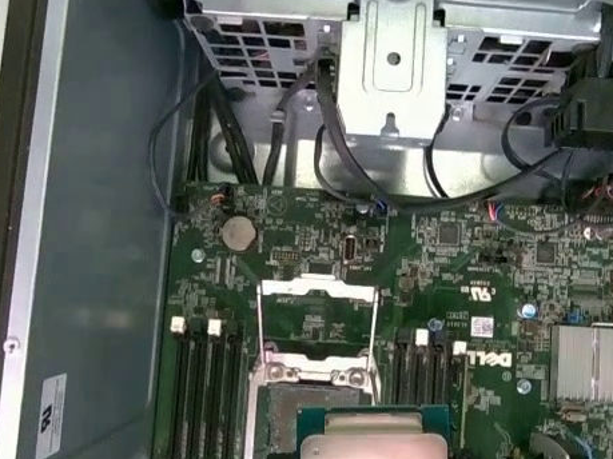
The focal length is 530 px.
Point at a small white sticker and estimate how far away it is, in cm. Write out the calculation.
Position in the image: (50, 422)
Opposite edges: (47, 456), (55, 377)
Size in pixels = sqrt((55 - 47)**2 + (456 - 377)**2) = 79 px
Actual size ~ 2.9 cm
Depth = focal length * actual size / size in pixels = 530 * 2.9 / 79 = 19.5 cm
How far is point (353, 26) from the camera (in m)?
0.24
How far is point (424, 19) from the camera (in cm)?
23.9
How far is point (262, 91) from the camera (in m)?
0.33
